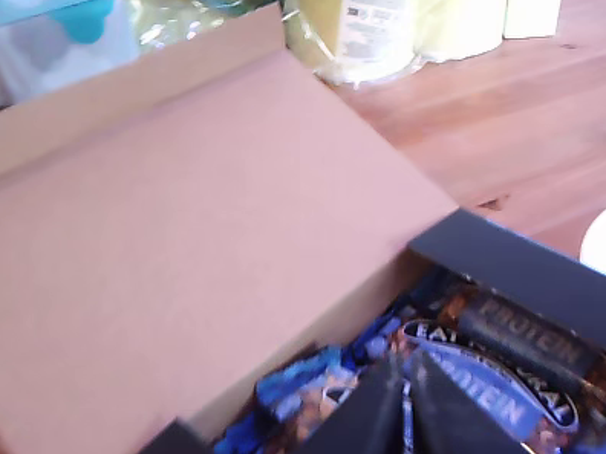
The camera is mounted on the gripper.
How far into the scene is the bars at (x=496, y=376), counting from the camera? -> roughly 12.0 in
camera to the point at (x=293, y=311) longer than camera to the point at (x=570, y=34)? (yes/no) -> no
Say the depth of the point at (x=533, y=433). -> roughly 11.1 in
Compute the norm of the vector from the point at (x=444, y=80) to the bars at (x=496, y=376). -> roughly 15.8 in
